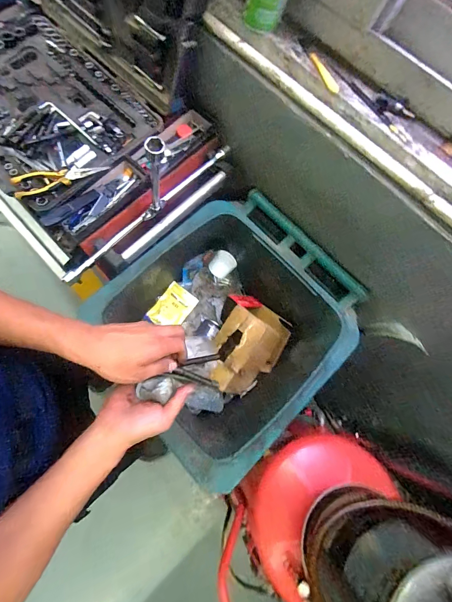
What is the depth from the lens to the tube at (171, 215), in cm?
70.0
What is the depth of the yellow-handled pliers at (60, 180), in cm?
62.5
